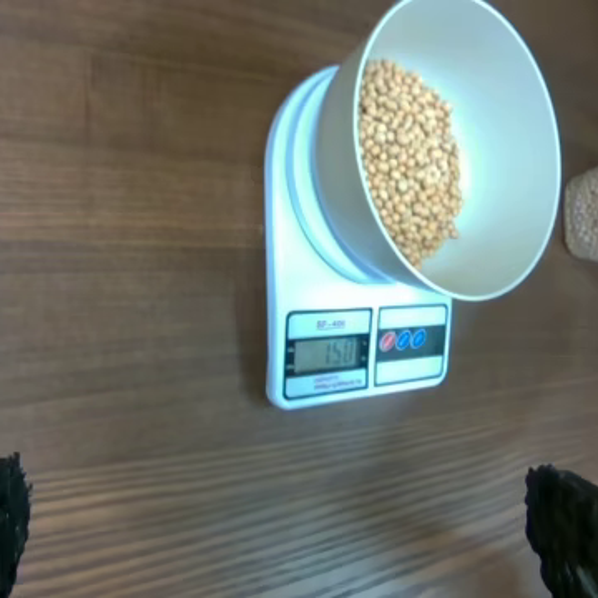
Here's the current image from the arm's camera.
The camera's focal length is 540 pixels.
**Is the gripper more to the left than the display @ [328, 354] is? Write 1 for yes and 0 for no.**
1

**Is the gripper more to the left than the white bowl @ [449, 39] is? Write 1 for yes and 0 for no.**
1

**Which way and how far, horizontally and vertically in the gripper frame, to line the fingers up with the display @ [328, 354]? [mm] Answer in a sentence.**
To line the gripper up with the display @ [328, 354] in its own frame, it should move 24 mm right and 110 mm down.

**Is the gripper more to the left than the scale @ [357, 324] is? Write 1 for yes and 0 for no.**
1

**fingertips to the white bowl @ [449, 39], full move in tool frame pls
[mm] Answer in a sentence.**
In the gripper's own frame, the offset from the fingertips to the white bowl @ [449, 39] is 95 mm right, 72 mm up and 285 mm forward.

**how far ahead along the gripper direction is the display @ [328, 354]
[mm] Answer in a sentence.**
The along-axis distance from the fingertips to the display @ [328, 354] works out to 223 mm.

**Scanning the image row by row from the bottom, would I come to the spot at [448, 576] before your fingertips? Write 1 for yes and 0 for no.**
1.

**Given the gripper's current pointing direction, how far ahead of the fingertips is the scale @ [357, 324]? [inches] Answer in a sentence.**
Moving straight along its axis, the tool tip reaches the level of the scale @ [357, 324] after 9 in.

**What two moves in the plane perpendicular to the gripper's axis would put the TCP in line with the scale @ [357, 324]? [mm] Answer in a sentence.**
In the end effector's frame, pointing the fingers straight at the scale @ [357, 324] calls for a shift of 44 mm right and 97 mm down.

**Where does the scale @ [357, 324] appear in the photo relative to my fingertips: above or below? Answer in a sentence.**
The scale @ [357, 324] appears above the fingertips in the photo.

